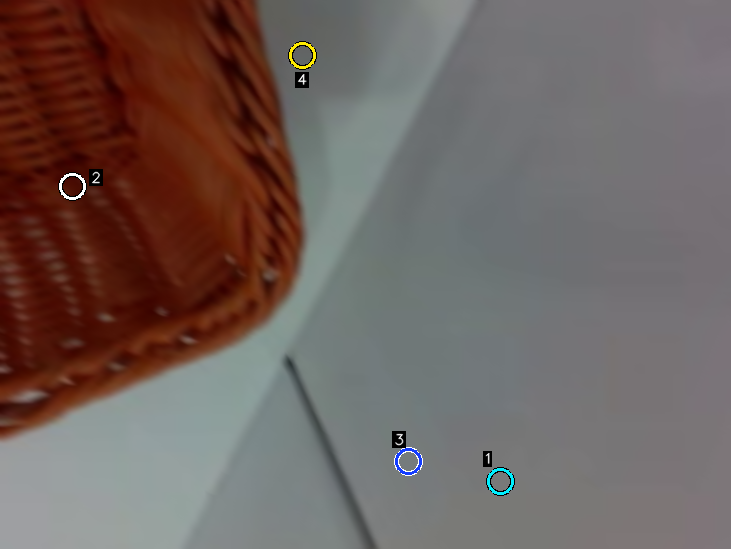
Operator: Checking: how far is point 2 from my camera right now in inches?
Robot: approximately 10.3 in
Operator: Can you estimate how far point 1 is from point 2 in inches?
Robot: approximately 6.8 in
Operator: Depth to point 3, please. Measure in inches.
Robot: approximately 9.2 in
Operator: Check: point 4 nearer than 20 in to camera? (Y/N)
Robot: Y
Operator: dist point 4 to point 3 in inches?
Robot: approximately 5.9 in
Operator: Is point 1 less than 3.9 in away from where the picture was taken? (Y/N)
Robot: N
